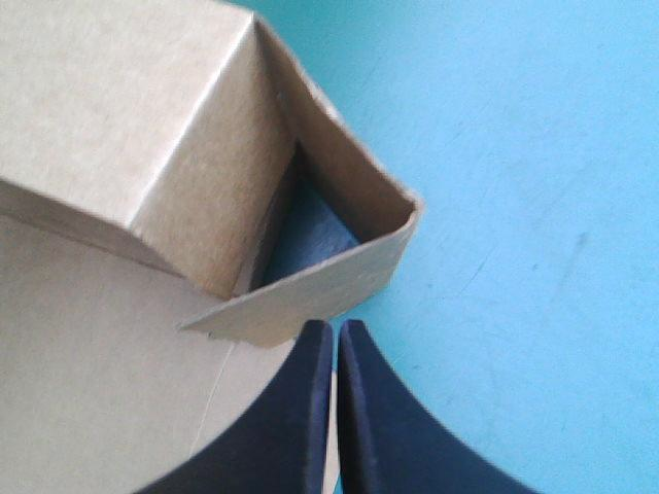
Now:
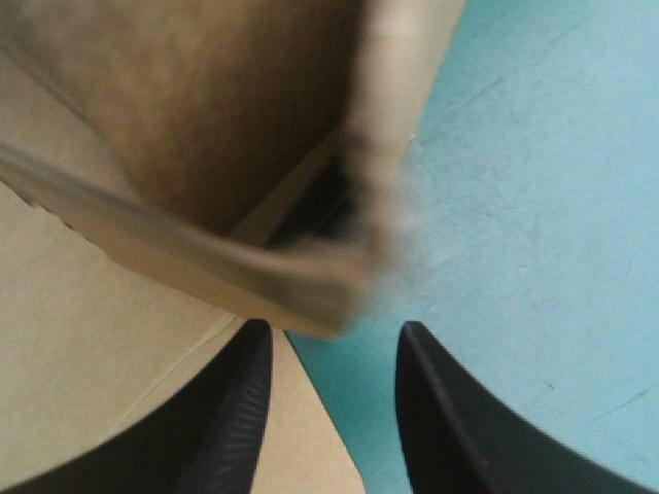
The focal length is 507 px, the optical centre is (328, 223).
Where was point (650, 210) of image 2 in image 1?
[452, 159]
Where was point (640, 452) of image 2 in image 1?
[500, 294]
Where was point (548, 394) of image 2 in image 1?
[437, 286]
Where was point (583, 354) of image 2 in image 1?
[447, 255]
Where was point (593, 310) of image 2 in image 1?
[443, 229]
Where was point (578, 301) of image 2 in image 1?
[433, 227]
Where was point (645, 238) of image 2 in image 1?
[456, 176]
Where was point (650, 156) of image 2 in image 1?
[441, 128]
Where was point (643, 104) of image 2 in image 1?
[425, 99]
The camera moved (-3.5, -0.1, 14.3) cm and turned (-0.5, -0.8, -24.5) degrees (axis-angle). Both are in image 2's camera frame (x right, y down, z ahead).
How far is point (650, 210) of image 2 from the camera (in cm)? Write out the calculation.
Same point in image 1: (452, 159)
Lens distortion: small
Without the rotation = (452, 159) rotated by (0.5, 0.8, 24.5) degrees = (476, 213)
Disparity in x = 476 − 650 = -174 px
Pixels from centre = 476 − 328 = 148 px
Depth = (focal length × move right − pixels from centre × move ahead) ÷ disparity = (507 × (-3.5) − 148 × 14.3) ÷ (-174) = (-1774.5 − 2116.4) ÷ (-174) = -3890.9 ÷ (-174) = 22.4 cm
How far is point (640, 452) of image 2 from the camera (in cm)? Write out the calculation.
Same point in image 1: (500, 294)
Lens distortion: small
Without the rotation = (500, 294) rotated by (0.5, 0.8, 24.5) degrees = (463, 356)
Disparity in x = 463 − 640 = -177 px
Pixels from centre = 463 − 328 = 135 px
Depth = (focal length × move right − pixels from centre × move ahead) ÷ disparity = (507 × (-3.5) − 135 × 14.3) ÷ (-177) = (-1774.5 − 1930.5) ÷ (-177) = -3705 ÷ (-177) = 20.9 cm
